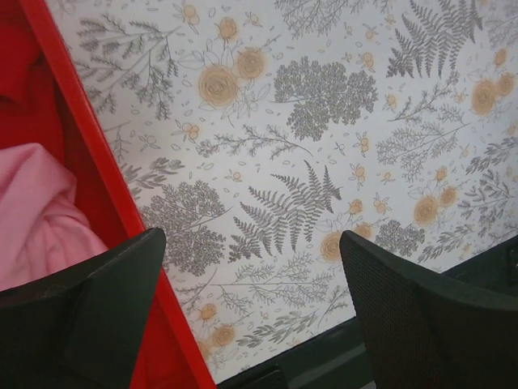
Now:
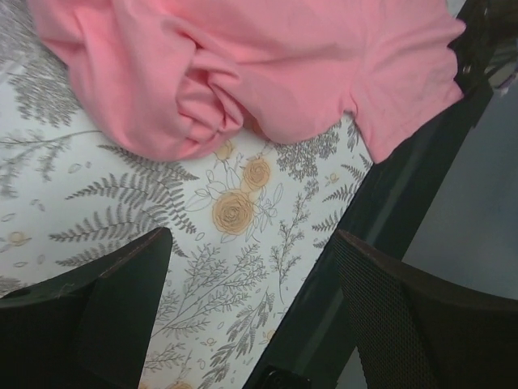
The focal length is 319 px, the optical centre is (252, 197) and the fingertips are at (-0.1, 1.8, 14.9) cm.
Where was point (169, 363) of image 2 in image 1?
[237, 309]
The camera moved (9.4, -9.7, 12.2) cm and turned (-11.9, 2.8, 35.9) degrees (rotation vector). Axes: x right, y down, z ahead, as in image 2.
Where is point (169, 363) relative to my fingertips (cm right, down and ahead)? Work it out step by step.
In image 1: (237, 309)
Lens distortion: small
Corrected for the turn = (237, 309) rotated by (11.9, -2.8, -35.9) degrees = (269, 235)
Shift in y = 235 − 363 = -128 px
Pixels from centre = 235 − 197 = 38 px
Depth = (focal length × move down − pixels from centre × move ahead) / shift = (319 × (-9.7) − 38 × 12.2) / (-128) = (-3094.3 − 463.6) / (-128) = -3557.9 / (-128) = 27.8 cm
Right of the camera ≈ -7.3 cm
Down from the camera ≈ 14.7 cm
From the fingertips = (right, down, depth) − fingertips = (-7.3, 14.7, 27.8) − (-0.1, 1.8, 14.9) = (-7.2, 12.9, 12.9) cm
Between the fingers? no
